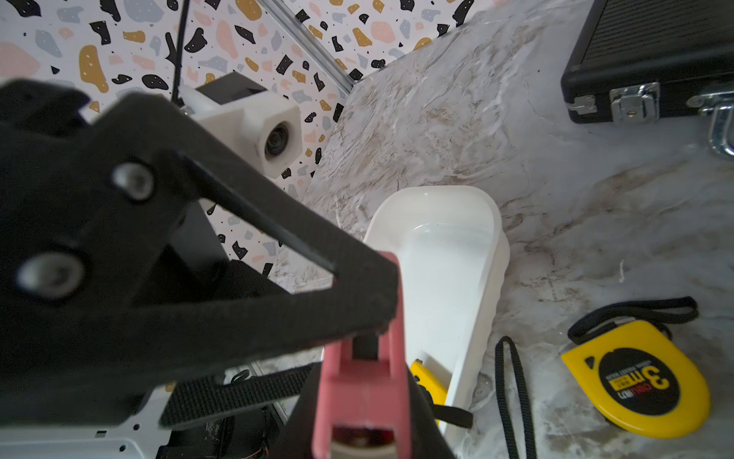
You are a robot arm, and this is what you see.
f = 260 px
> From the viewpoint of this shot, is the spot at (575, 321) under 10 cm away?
no
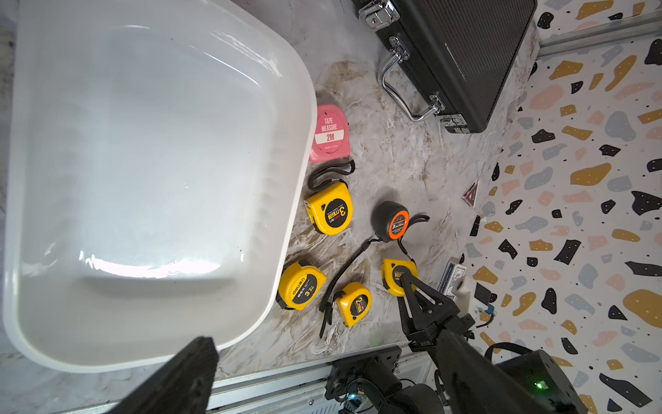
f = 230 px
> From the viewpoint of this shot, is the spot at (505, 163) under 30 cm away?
no
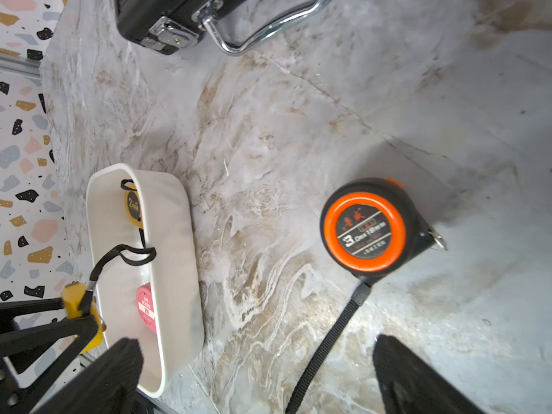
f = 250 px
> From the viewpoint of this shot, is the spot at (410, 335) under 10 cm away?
no
